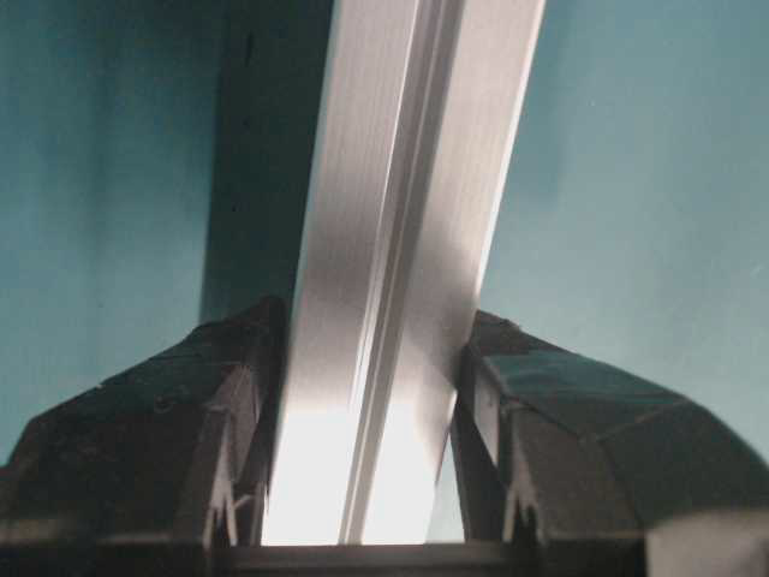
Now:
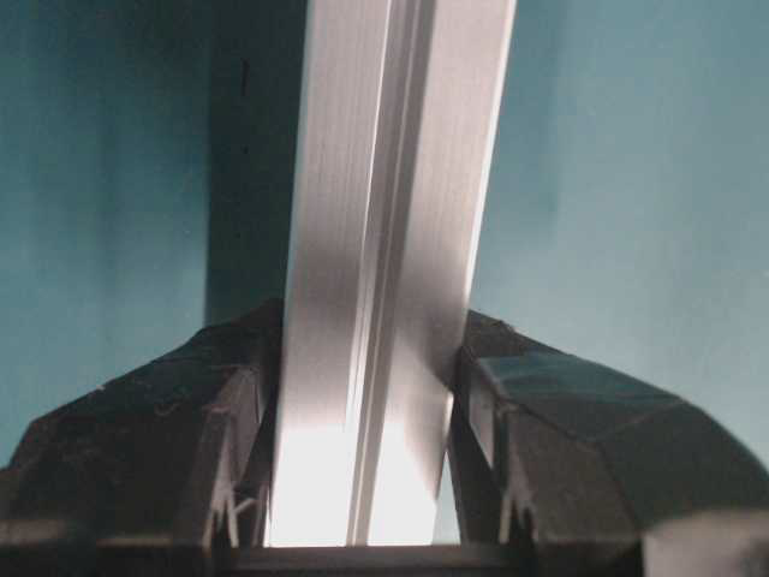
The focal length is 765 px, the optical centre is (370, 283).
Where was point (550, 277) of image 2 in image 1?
[548, 264]
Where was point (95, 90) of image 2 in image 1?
[98, 58]
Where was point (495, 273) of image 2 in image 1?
[493, 258]
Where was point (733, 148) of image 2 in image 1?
[736, 144]
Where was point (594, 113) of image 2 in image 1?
[601, 103]
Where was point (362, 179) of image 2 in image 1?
[377, 175]
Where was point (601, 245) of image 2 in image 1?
[600, 235]
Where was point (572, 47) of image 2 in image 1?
[583, 36]
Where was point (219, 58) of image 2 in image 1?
[226, 30]
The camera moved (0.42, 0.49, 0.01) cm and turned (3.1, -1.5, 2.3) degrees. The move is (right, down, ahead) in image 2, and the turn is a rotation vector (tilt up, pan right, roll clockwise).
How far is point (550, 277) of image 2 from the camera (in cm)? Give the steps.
Same point in image 1: (548, 264)
Lens distortion: small
With the camera's turn undone = (548, 264) rotated by (-3.1, 1.5, -2.3) degrees = (569, 298)
Shift in y = 298 - 277 = 21 px
Pixels from centre = 298 - 283 = 15 px
Depth = (focal length * move down - pixels from centre * move ahead) / shift = (765 * 0.49 - 15 * 0.01) / 21 = (374.85 - 0.15) / 21 = 374.7 / 21 = 17.8 cm
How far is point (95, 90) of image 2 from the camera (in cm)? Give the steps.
Same point in image 1: (98, 58)
Lens distortion: small
With the camera's turn undone = (98, 58) rotated by (-3.1, 1.5, -2.3) degrees = (116, 114)
Shift in y = 114 - 90 = 24 px
Pixels from centre = 114 - 283 = -169 px
Depth = (focal length * move down - pixels from centre * move ahead) / shift = (765 * 0.49 - (-169) * 0.01) / 24 = (374.85 - (-1.69)) / 24 = 376.54 / 24 = 15.7 cm
